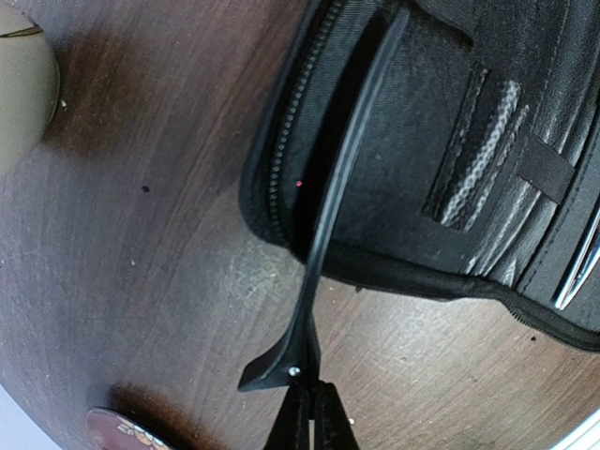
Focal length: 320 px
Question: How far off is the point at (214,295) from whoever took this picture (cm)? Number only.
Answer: 16.0

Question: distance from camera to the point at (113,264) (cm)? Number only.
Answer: 17.2

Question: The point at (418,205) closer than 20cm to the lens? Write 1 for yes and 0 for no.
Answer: 1

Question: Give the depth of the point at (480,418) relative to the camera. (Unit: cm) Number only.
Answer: 15.0

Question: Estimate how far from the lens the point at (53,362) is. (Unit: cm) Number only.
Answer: 24.1

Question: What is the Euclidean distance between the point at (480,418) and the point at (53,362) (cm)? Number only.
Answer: 38.5

